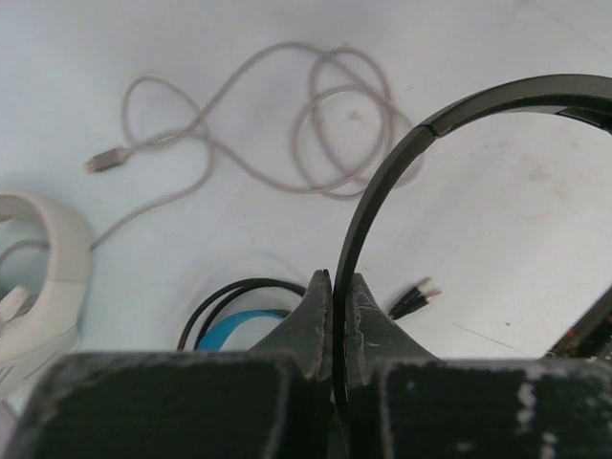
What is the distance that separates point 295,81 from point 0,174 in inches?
14.67

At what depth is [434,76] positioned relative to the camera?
36.5 centimetres

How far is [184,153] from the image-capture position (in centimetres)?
44.3

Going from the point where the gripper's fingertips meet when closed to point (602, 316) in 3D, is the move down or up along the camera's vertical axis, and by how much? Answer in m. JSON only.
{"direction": "down", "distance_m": 0.055}

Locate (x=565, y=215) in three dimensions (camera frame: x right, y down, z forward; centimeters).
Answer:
(22.1, -1.2, 32.8)

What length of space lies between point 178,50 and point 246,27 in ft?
0.260

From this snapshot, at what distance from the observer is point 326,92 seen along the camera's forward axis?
39.6 centimetres

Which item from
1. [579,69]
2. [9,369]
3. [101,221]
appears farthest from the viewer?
[101,221]

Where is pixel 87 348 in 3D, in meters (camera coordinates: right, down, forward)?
(-0.237, 0.130, 0.473)

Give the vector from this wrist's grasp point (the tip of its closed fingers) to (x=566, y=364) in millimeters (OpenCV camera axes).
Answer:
(9, -7, -116)

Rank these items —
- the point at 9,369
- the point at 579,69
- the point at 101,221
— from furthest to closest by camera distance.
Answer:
the point at 101,221
the point at 9,369
the point at 579,69

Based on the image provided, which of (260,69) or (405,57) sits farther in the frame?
(260,69)

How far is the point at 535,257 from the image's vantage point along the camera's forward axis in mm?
334

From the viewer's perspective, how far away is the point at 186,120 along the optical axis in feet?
1.454

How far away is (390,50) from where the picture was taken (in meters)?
0.378

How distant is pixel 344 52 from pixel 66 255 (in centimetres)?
33.3

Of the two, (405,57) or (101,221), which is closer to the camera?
(405,57)

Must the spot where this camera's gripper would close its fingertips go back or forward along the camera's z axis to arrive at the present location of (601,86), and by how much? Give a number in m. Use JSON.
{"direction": "back", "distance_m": 0.043}

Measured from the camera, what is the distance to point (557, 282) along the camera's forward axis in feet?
1.079

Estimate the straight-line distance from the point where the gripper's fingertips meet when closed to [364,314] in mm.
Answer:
48

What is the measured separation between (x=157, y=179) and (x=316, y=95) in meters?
0.191

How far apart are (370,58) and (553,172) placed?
0.195 metres

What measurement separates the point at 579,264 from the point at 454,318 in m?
0.115

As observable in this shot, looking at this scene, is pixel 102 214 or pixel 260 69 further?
pixel 102 214

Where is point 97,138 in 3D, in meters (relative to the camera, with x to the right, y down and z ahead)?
(-0.229, -0.101, 0.478)

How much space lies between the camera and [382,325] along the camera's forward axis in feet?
0.305

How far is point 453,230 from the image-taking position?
0.356 meters
